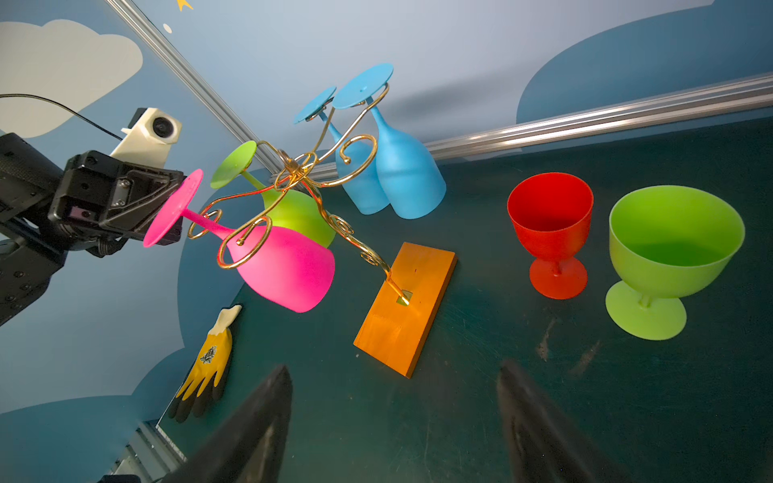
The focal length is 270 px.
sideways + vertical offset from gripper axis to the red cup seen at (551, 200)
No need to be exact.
0.21 meters to the right and 0.04 meters down.
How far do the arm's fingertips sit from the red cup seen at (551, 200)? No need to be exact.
0.34 meters.
